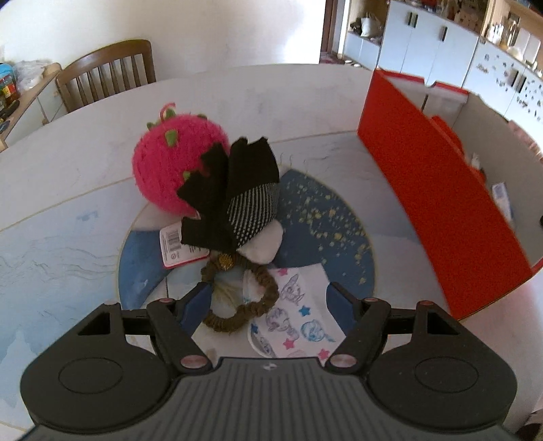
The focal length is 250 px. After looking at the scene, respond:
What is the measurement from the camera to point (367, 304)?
95 mm

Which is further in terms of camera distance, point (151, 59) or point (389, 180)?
point (151, 59)

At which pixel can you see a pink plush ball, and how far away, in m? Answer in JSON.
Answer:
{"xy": [166, 166], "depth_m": 0.193}

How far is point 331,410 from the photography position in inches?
1.65

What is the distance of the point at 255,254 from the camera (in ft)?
0.648

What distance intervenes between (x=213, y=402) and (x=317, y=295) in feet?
0.539

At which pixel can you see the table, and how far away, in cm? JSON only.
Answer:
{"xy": [68, 210], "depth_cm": 25.2}

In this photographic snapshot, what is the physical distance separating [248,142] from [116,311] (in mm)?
282

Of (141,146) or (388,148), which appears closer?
(141,146)

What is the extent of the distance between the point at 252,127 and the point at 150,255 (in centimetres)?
22.5

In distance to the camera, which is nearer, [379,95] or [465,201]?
[465,201]

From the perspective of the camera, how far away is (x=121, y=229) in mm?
239

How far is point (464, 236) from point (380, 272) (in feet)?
0.286

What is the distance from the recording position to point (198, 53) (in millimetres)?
938

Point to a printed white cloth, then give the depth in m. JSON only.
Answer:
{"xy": [298, 322], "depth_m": 0.187}

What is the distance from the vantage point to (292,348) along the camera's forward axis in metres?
0.175

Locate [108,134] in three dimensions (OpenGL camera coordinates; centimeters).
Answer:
(-26.5, 14.9, -34.0)

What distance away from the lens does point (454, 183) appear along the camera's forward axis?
0.178m

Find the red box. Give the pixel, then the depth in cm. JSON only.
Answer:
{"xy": [441, 210], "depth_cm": 20.1}

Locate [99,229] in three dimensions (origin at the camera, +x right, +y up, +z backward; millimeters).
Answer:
(-189, -4, -238)

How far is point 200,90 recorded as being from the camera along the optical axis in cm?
41.2

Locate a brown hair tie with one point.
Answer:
(237, 302)

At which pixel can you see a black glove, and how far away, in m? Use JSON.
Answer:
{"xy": [231, 193], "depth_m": 0.205}
